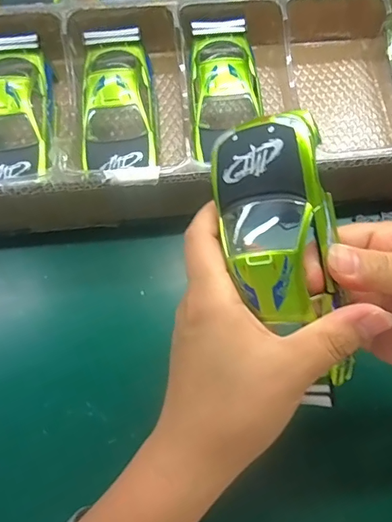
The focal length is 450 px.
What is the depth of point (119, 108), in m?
0.309
